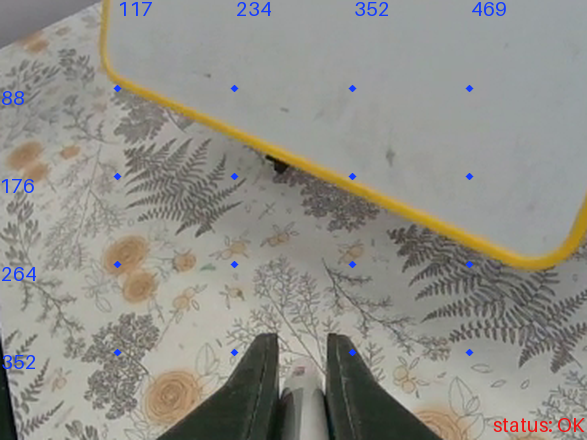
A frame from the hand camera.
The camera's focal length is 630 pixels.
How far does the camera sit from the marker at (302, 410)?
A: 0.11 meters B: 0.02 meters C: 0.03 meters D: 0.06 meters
A: 0.11 meters
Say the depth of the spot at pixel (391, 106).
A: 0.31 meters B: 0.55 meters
A: 0.31 meters
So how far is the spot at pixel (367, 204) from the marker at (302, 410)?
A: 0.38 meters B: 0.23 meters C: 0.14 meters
A: 0.38 meters
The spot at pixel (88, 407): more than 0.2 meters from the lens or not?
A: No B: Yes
B: Yes
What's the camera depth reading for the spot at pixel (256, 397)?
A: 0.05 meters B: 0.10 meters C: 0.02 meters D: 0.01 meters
B: 0.10 meters
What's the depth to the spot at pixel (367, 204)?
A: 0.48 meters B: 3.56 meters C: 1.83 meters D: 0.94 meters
A: 0.48 meters
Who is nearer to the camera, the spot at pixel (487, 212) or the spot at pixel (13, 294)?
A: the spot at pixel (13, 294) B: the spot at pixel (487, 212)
B: the spot at pixel (487, 212)
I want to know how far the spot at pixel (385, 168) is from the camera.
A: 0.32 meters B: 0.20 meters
A: 0.32 meters
